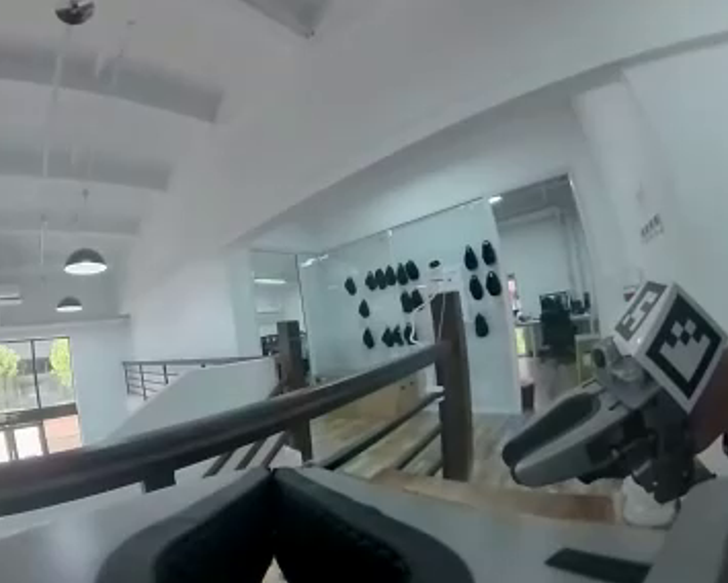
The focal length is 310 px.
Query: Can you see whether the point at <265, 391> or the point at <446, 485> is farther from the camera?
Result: the point at <265, 391>
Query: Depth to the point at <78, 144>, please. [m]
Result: 2.50 m
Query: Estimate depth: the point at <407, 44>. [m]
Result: 1.87 m
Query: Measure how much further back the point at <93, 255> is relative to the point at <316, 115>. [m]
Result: 0.36 m
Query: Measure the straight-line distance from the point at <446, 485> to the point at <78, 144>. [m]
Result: 4.54 m
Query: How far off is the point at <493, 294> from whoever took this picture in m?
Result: 3.56 m
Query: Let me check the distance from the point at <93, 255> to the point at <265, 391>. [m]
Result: 2.68 m
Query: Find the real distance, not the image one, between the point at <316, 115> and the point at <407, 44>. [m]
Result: 0.87 m
